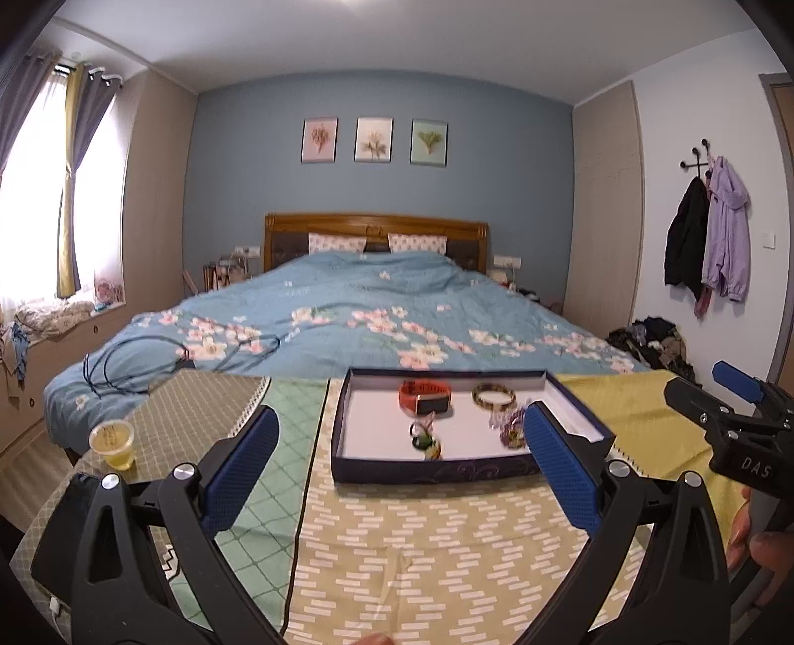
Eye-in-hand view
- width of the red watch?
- roughly 63 millimeters
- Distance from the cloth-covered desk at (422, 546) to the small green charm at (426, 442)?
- roughly 123 millimeters
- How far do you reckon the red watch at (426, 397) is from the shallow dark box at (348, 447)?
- roughly 111 millimeters
